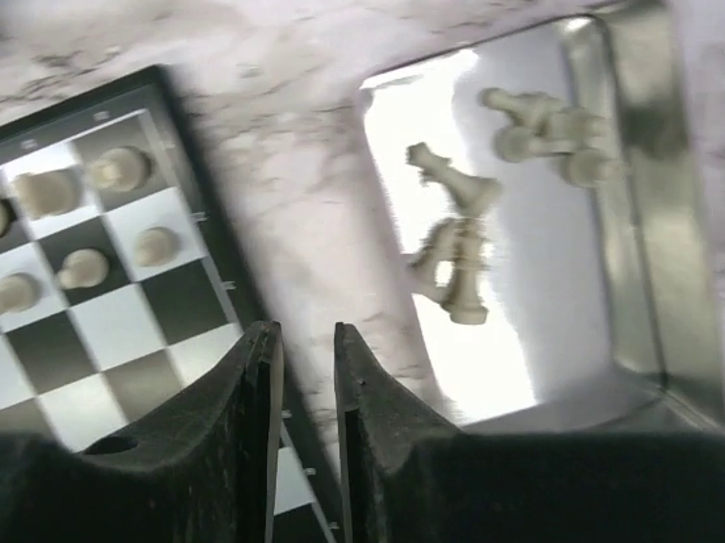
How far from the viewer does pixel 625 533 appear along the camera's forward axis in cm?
3.1

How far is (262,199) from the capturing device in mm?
251

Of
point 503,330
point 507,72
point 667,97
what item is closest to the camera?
point 667,97

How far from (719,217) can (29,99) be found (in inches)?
12.37

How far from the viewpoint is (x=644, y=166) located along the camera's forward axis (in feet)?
0.824

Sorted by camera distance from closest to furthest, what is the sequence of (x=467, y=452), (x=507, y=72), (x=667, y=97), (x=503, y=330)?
(x=467, y=452), (x=667, y=97), (x=507, y=72), (x=503, y=330)

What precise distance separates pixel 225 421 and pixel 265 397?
1.04 inches

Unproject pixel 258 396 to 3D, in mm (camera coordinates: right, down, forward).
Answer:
(-19, 22, 102)

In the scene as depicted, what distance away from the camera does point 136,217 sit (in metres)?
0.231

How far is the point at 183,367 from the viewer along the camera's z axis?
9.79 inches

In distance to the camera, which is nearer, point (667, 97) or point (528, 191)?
point (667, 97)

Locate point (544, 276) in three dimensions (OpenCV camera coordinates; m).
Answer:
(0.084, 0.002, 0.271)

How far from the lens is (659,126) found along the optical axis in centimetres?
23.0

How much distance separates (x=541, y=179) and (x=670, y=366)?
0.366ft

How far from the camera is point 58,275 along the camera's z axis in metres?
0.233

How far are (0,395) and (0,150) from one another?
10.8cm

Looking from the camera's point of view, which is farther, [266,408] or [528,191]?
[528,191]

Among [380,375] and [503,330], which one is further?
[503,330]

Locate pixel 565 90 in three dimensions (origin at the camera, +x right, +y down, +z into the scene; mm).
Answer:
(88, -79, 253)

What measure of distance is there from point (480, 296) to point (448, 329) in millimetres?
26

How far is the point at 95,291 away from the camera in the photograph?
0.237 m

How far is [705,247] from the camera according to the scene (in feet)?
0.773

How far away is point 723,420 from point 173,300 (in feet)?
0.787
